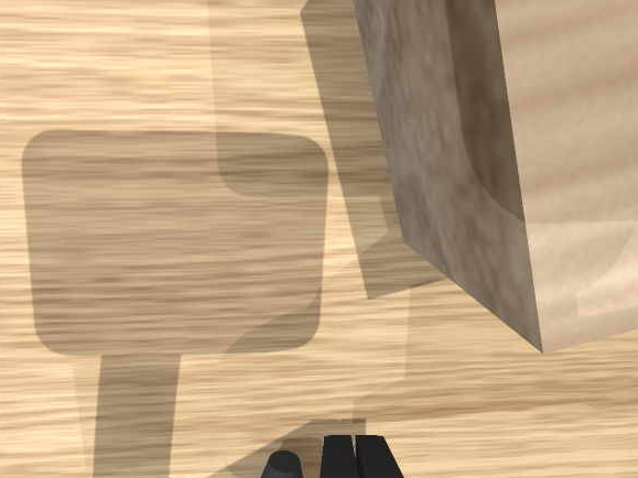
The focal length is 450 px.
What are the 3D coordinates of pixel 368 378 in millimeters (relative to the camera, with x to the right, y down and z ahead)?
(11, 31, 101)

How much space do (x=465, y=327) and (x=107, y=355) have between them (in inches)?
3.07

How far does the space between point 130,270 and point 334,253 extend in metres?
0.042

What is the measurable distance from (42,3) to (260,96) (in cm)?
4.1

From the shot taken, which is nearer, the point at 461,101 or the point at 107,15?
the point at 461,101

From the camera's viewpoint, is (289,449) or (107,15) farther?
(289,449)

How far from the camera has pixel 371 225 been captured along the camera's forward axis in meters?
0.093

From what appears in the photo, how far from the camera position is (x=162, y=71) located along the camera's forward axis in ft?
0.271

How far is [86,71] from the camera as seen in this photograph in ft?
0.267

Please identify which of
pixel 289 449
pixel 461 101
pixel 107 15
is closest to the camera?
pixel 461 101

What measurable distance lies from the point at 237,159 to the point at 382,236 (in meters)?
0.034

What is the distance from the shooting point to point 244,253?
0.092 meters

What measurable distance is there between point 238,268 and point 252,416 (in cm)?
3.5

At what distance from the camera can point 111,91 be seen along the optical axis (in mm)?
83

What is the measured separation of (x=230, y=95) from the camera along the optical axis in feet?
0.278

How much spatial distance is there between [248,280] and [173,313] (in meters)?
0.017

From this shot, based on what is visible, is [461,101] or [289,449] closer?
[461,101]

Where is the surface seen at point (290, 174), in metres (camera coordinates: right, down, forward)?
(-0.006, -0.013, 0.089)

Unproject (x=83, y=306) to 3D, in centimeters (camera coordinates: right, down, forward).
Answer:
(-4.9, 1.4, 9.1)

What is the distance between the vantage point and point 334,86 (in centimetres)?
8.6

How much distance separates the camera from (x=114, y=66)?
82 millimetres

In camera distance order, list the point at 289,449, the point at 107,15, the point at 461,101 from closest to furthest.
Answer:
the point at 461,101 → the point at 107,15 → the point at 289,449

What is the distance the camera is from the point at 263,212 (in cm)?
9.0
